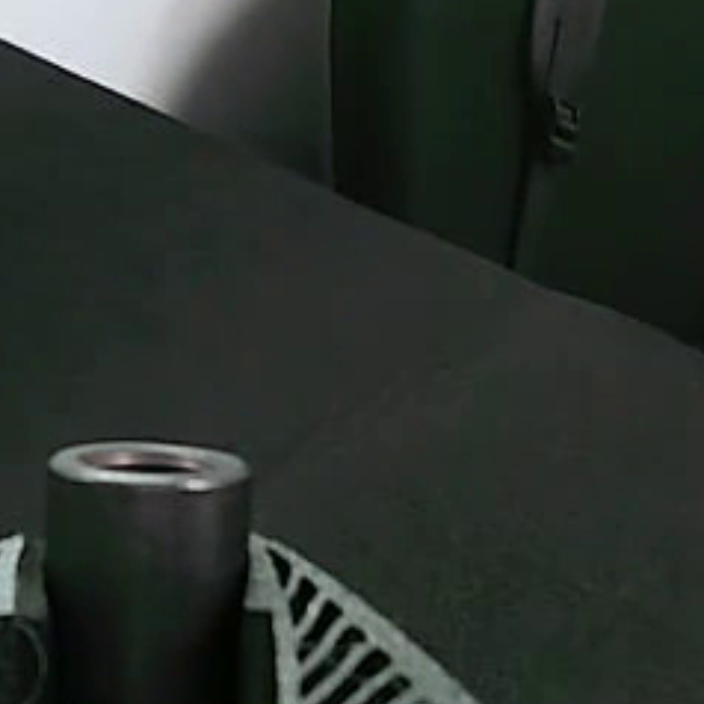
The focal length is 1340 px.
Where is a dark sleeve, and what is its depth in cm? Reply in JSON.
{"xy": [140, 667], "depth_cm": 12.8}
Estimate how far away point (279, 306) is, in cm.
45.9
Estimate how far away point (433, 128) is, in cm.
78.5
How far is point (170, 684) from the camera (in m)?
0.128
